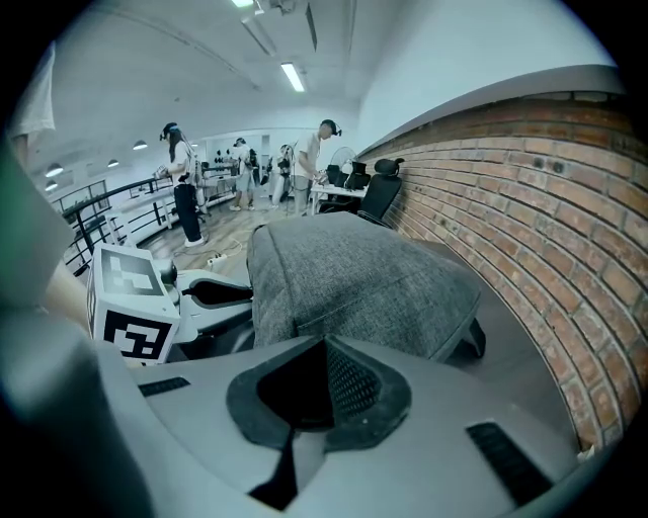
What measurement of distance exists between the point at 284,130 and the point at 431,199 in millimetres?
4419

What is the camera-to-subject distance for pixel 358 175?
2006 mm

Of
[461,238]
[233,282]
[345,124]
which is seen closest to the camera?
[233,282]

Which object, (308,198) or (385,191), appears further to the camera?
(308,198)

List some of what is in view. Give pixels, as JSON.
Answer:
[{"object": "grey felt backpack", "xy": [353, 284]}]

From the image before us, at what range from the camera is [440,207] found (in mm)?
684

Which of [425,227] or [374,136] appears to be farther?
[374,136]

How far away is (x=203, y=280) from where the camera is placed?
6.49 inches

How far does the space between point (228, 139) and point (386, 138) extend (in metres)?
4.744

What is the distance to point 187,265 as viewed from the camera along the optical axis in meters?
1.396

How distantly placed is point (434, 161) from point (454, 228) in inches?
18.27

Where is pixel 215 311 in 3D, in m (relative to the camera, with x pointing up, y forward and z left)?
(-0.058, 0.146, 0.125)

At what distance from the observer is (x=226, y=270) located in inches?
56.20

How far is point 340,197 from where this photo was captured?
75.31 inches

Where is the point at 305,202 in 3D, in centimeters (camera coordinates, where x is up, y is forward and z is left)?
(73.3, 187.4, 25.7)

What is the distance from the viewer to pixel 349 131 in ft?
10.232

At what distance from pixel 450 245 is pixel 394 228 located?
69.7cm

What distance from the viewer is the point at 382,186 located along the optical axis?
3.956 feet
